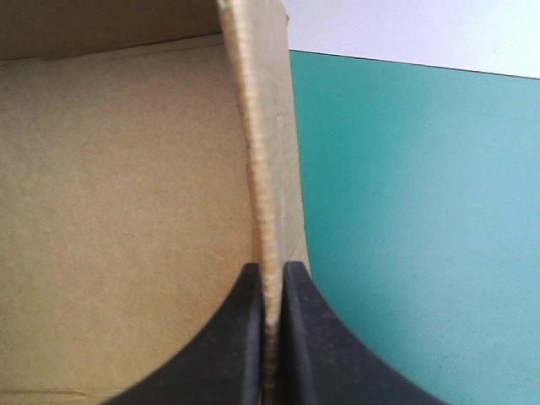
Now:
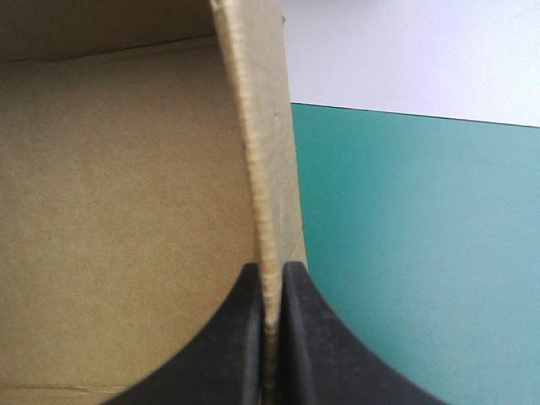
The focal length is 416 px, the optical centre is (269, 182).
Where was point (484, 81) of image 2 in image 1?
[522, 32]
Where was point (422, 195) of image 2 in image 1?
[448, 151]
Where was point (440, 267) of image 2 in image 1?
[462, 225]
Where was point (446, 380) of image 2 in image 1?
[462, 336]
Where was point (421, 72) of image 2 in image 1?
[455, 20]
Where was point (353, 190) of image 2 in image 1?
[375, 144]
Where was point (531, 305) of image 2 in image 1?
out of view
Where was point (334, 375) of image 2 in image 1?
on the gripper
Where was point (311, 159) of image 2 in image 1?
[333, 112]
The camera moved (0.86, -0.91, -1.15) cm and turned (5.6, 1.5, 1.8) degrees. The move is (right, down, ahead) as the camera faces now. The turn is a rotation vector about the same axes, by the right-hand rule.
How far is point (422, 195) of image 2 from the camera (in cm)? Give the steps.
Same point in image 1: (448, 151)
Lens distortion: small
Corrected for the turn = (448, 151) rotated by (-5.6, -1.5, -1.8) degrees = (434, 186)
Shift in x = 434 - 422 = 12 px
Pixels from centre = 434 - 269 = 165 px
Depth = (focal length * move right - pixels from centre * move ahead) / shift = (416 * 0.86 - 165 * (-1.15)) / 12 = (357.76 - (-189.75)) / 12 = 547.51 / 12 = 45.6 cm
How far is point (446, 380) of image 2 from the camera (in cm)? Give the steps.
Same point in image 1: (462, 336)
Lens distortion: small
Corrected for the turn = (462, 336) rotated by (-5.6, -1.5, -1.8) degrees = (462, 376)
Shift in x = 462 - 446 = 16 px
Pixels from centre = 462 - 269 = 193 px
Depth = (focal length * move right - pixels from centre * move ahead) / shift = (416 * 0.86 - 193 * (-1.15)) / 16 = (357.76 - (-221.95)) / 16 = 579.71 / 16 = 36.2 cm
